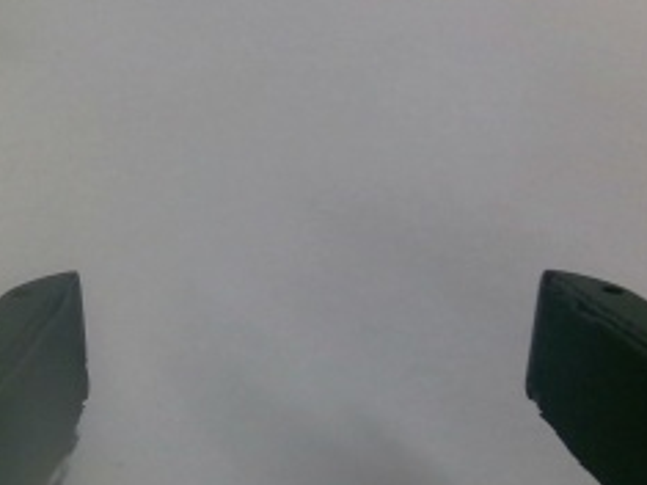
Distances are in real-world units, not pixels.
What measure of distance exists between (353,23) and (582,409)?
208 mm

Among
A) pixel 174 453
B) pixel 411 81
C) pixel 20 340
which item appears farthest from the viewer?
pixel 411 81

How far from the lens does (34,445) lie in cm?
7.2

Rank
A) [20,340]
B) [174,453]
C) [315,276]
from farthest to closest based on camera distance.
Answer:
1. [315,276]
2. [174,453]
3. [20,340]

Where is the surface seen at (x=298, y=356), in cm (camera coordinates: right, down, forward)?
(-0.7, 3.0, 15.5)

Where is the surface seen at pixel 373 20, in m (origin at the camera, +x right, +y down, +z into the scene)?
(0.020, -0.094, 0.260)

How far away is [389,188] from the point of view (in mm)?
196

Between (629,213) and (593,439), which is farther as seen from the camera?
(629,213)

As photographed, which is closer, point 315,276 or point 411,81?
point 315,276

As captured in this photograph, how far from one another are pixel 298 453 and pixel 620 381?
0.259 ft

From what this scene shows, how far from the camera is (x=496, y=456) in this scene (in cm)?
14.1

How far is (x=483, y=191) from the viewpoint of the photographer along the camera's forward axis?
0.643ft

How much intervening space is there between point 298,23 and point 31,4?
128mm

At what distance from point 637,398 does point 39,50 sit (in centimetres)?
25.3

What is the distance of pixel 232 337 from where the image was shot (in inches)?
6.24

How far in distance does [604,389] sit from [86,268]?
139mm

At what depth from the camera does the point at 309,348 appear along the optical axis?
6.18 inches

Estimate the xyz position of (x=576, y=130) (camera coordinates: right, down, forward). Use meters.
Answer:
(0.085, -0.038, 0.215)

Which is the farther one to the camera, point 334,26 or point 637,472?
point 334,26

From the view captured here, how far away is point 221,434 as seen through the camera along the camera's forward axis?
0.14 m

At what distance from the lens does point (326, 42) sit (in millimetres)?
249

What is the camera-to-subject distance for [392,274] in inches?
6.85
